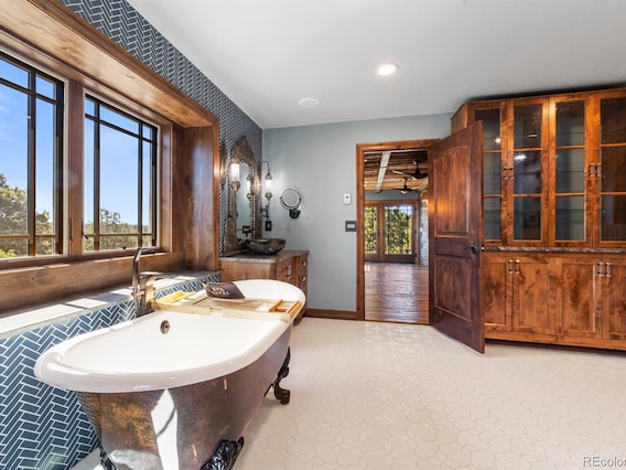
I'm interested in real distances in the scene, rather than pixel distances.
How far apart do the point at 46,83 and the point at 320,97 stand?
2.09 meters

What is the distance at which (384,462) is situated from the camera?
136 centimetres

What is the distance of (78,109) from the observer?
154 centimetres

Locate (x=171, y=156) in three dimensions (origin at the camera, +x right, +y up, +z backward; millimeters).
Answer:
(-1182, 654, -2280)

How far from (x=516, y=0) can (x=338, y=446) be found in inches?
103

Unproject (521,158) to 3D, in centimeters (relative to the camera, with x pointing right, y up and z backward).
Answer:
(200, 74, -280)

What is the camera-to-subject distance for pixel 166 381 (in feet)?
2.43

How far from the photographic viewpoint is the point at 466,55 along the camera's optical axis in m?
2.15

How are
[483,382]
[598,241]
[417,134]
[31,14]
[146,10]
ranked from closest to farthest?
[31,14], [146,10], [483,382], [598,241], [417,134]

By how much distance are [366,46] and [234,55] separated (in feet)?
3.17

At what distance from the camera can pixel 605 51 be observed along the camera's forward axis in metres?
2.15

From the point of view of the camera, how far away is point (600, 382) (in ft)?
7.02

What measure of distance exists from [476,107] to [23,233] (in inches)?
142

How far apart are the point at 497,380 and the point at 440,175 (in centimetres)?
194

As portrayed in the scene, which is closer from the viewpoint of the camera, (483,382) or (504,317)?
(483,382)

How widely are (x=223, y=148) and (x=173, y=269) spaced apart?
47.9 inches

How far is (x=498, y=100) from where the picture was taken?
2.76 meters

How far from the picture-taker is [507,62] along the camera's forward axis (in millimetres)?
2260

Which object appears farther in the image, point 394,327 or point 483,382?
point 394,327

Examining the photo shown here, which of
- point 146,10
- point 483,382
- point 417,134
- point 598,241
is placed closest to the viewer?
point 146,10

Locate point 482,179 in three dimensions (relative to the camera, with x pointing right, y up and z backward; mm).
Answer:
(1464, 484, -2514)

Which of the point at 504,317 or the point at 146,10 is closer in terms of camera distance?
the point at 146,10

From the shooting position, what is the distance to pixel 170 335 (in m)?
1.41
